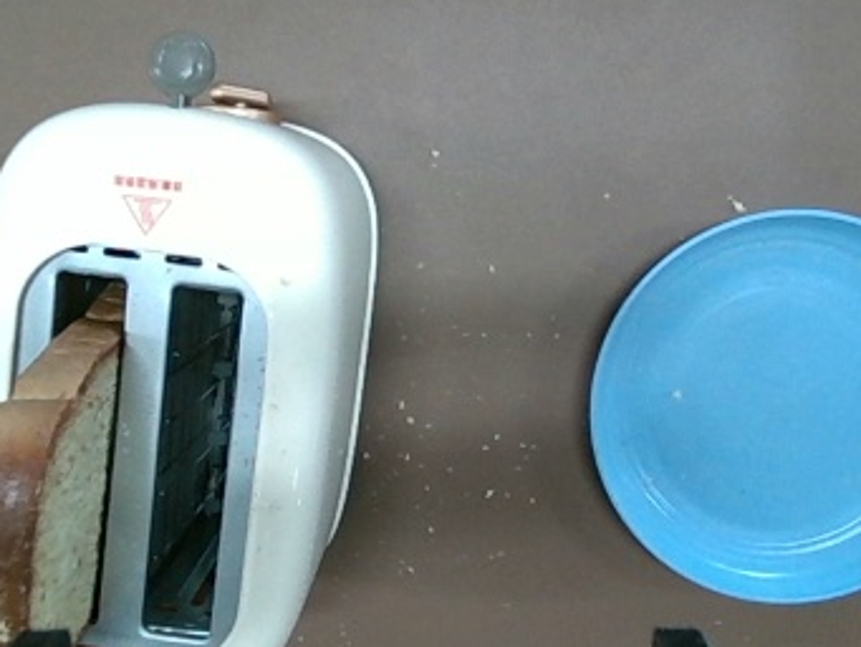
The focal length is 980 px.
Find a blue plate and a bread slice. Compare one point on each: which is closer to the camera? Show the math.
Blue plate: at (799, 393), depth ~ 49.5 cm
Bread slice: at (34, 519), depth ~ 27.4 cm
Comparison: 27.4 < 49.5
Closer to the camera: bread slice
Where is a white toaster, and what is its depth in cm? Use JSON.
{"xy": [231, 218], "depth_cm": 33.5}
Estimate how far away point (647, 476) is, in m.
0.496
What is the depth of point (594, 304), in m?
0.500
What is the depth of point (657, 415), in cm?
49.7
